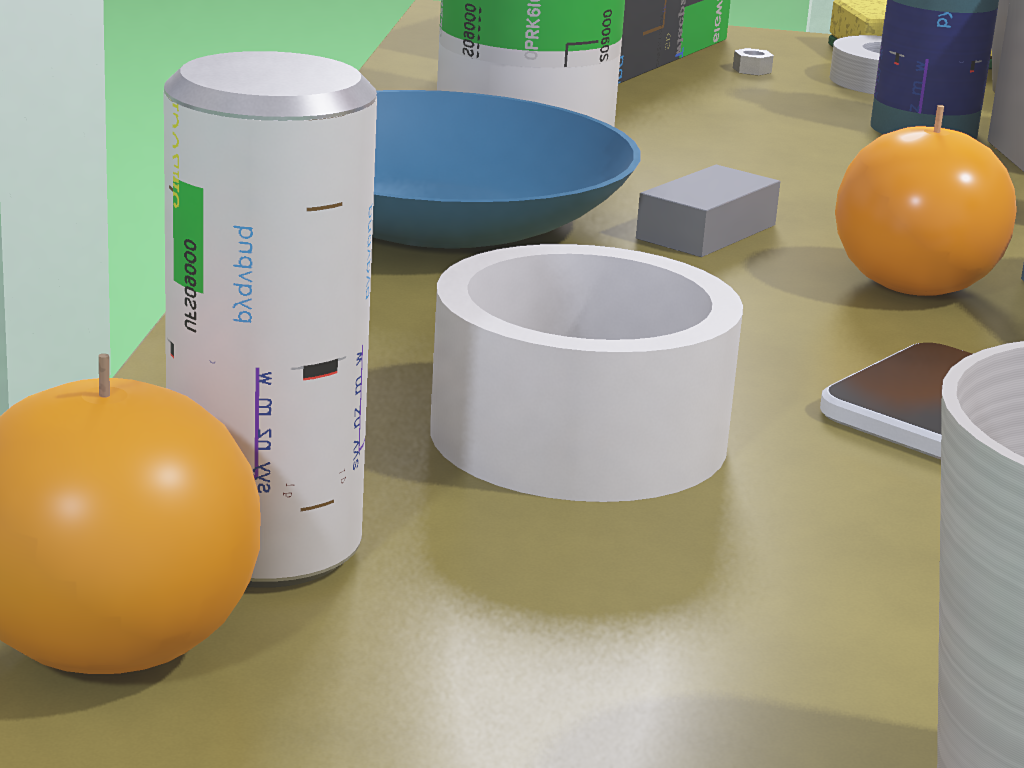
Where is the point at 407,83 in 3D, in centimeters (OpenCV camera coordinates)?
(-5.5, -15.7, 102.6)

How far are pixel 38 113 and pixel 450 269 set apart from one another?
1469mm

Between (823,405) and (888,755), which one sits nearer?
(888,755)

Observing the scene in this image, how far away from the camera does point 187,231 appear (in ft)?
1.596

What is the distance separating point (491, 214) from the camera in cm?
74.2

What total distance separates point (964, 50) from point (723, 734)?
57.6 cm

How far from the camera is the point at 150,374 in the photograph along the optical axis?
650mm

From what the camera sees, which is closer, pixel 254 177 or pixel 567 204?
pixel 254 177

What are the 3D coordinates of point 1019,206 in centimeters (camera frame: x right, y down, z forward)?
(23.0, -8.0, 88.8)

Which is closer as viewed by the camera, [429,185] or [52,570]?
[52,570]

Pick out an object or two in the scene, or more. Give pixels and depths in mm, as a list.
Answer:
- can (276, 285): 485 mm
- nut (753, 61): 1087 mm

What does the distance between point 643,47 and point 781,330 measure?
1.253 ft

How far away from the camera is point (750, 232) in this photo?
823 millimetres

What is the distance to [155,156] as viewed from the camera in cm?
318.8

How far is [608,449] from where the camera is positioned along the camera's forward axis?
57.5 cm

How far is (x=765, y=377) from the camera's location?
0.680 meters

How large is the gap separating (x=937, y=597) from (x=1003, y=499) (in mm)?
160

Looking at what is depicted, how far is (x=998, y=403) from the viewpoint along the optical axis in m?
0.437
